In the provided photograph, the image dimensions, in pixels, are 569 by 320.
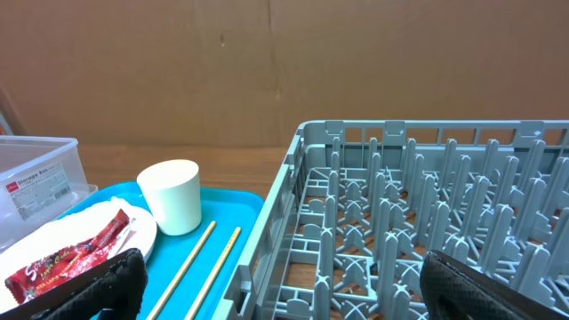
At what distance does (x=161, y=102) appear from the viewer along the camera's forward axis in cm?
66.4

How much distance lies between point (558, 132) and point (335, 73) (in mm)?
352

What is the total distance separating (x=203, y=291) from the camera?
0.984ft

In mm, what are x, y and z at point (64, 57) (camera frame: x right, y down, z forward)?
(-508, -237, 667)

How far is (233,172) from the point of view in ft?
1.836

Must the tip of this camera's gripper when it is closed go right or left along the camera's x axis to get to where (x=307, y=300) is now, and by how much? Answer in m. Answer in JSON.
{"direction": "right", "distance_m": 0.025}

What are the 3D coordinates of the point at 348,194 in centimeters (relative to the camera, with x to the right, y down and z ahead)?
(9.7, 5.1, 41.8)

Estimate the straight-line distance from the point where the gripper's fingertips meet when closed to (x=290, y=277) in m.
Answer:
0.239

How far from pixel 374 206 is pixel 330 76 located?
0.971 feet

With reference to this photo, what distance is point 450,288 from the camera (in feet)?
0.259

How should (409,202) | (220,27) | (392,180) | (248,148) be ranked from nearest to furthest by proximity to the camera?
1. (409,202)
2. (392,180)
3. (220,27)
4. (248,148)

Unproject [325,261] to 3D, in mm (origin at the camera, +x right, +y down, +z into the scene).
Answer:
(38, 89, 248)

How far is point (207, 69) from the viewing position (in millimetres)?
604

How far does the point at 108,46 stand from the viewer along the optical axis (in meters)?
0.630

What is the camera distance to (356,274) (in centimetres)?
28.1

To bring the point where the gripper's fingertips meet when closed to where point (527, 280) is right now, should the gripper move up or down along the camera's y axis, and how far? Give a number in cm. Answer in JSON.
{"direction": "down", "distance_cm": 6.0}

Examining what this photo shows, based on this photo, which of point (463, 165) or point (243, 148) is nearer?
point (463, 165)

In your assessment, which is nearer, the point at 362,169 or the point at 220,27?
the point at 362,169

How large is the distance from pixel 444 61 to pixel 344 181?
284mm

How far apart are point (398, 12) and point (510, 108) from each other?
270mm

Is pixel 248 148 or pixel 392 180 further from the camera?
pixel 248 148

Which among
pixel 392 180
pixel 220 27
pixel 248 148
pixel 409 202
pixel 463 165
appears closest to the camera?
pixel 463 165

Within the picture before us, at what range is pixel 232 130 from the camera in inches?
25.78

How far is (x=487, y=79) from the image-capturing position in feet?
1.656

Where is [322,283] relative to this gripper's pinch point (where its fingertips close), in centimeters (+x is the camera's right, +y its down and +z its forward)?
(2.7, 4.8, 9.7)

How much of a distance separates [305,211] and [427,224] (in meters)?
0.152

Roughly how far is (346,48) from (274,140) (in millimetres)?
239
